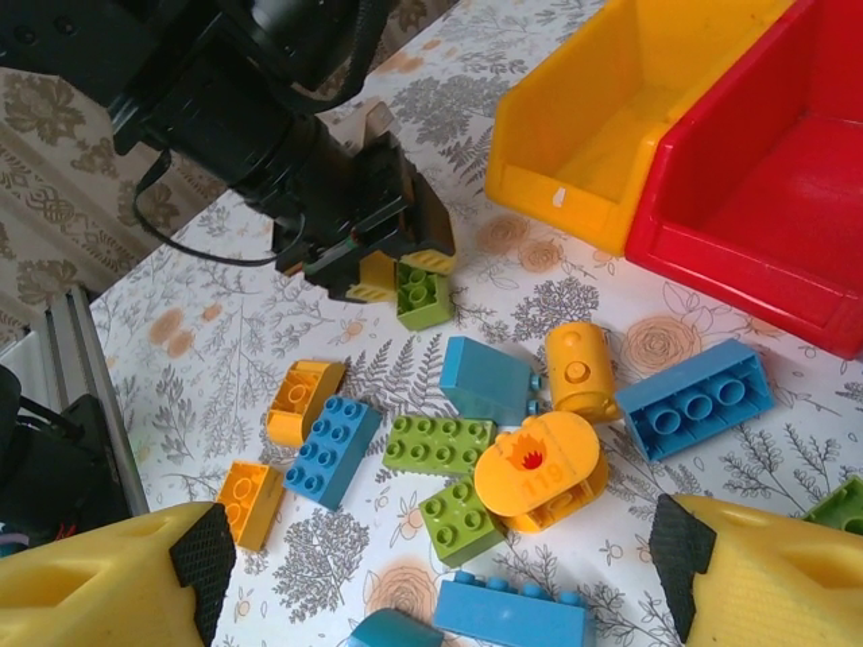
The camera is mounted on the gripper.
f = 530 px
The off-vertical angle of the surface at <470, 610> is 89°.
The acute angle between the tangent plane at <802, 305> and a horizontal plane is 47°.
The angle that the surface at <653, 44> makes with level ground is 85°.
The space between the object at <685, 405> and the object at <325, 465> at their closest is 5.7 inches.
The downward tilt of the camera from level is 47°.
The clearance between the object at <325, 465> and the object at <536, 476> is 3.5 inches.
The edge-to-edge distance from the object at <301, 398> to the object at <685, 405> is 7.3 inches.
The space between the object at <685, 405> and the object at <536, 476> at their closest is 0.6 inches.
